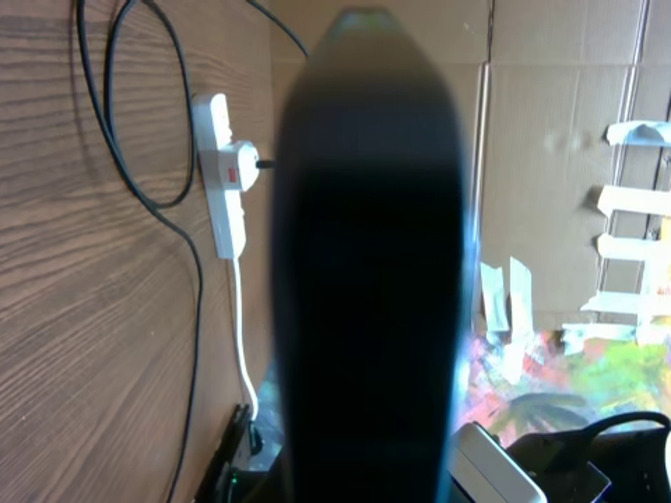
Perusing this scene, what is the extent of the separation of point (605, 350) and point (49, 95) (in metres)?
1.24

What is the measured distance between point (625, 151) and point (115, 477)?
41.75 inches

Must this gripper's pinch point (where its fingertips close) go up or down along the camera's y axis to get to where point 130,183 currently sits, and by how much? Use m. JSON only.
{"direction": "up", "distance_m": 0.089}

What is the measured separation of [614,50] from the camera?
880mm

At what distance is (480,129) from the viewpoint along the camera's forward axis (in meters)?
0.94

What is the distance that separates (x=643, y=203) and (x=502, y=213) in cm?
32.0

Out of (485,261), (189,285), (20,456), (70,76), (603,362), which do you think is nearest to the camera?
(20,456)

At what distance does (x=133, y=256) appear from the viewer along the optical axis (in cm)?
39.1

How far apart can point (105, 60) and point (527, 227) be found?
2.966ft

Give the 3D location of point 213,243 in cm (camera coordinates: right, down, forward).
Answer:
(-15.4, -1.0, 58.8)

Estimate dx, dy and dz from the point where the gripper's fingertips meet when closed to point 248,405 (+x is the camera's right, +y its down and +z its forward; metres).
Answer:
(-0.145, 0.214, 0.641)

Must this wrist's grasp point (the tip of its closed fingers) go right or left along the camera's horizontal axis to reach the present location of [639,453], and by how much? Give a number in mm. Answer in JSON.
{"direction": "right", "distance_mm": 143}

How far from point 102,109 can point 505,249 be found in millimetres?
894

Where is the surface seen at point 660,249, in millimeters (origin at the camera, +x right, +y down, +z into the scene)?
(761, -5, 1006)

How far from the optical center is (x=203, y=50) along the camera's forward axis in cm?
54.5

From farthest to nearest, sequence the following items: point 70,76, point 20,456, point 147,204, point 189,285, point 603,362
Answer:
point 603,362 > point 189,285 > point 147,204 > point 70,76 > point 20,456

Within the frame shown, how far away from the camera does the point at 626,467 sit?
0.21 meters

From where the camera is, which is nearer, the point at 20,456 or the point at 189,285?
the point at 20,456

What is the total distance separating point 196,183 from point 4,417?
1.048 ft

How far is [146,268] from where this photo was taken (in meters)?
0.41

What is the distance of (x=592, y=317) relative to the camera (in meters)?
1.08

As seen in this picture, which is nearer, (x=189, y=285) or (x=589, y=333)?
(x=189, y=285)

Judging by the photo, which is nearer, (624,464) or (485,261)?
(624,464)

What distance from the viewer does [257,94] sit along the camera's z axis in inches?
31.67

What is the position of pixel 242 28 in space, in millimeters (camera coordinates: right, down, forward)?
(-144, -347, 715)

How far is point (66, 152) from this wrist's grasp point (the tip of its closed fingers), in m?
0.29

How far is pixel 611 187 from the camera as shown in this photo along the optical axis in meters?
0.97
